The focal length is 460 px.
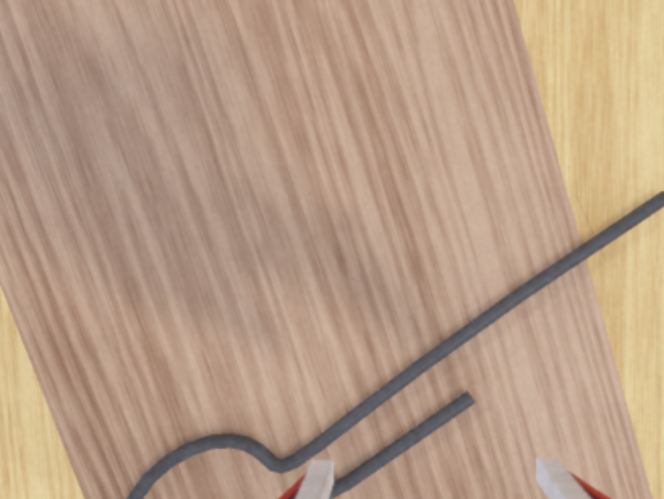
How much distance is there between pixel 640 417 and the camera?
20.4 cm

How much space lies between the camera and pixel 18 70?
0.237 meters

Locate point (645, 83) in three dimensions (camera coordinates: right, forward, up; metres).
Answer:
(0.148, 0.204, 0.077)

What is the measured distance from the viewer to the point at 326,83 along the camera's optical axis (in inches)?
8.70

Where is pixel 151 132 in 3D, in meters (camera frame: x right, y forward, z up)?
(-0.081, 0.230, 0.053)

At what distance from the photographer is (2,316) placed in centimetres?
23.9

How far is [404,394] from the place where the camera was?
0.217m

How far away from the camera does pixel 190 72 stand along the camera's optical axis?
22.8 cm

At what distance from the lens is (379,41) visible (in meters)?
0.218

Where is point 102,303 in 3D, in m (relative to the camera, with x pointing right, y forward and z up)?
(-0.106, 0.233, -0.027)

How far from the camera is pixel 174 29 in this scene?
229 mm

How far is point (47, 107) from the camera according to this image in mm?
236
